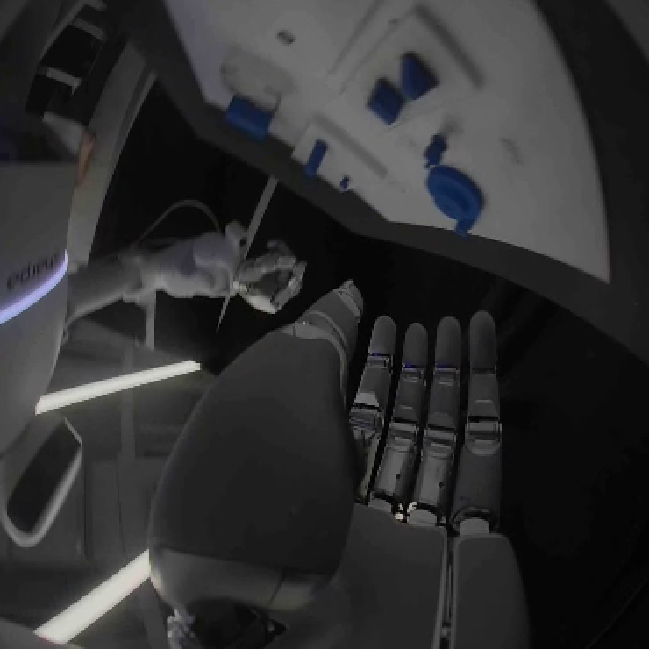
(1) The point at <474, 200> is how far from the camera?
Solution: 0.188 m.
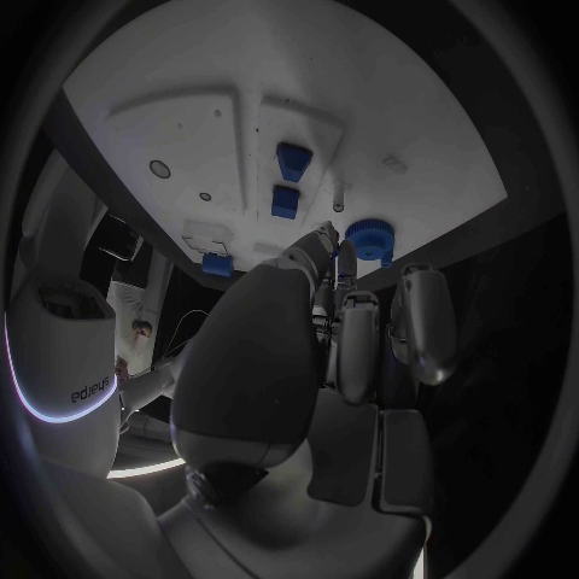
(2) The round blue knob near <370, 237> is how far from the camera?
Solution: 0.163 m.
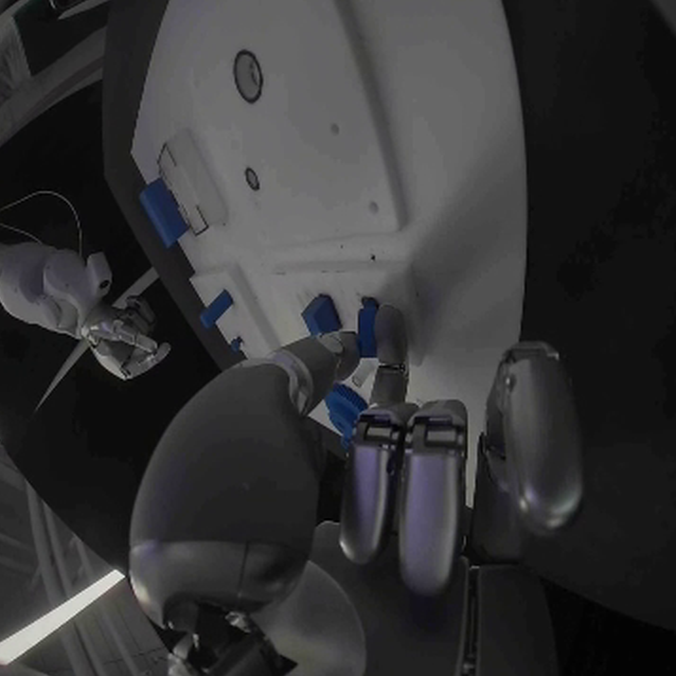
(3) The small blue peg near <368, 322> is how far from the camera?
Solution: 0.132 m.
